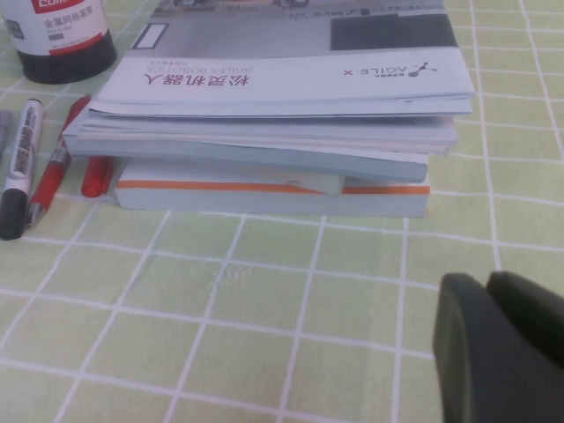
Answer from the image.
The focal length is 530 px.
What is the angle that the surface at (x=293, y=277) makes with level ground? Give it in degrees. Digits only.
0
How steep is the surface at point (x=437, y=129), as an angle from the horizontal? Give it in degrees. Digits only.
12
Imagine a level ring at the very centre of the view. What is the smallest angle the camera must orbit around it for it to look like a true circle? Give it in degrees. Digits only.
48
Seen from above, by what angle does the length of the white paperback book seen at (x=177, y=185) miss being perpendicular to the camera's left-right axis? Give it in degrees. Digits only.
81
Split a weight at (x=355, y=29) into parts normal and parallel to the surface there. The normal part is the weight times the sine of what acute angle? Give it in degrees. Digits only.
88
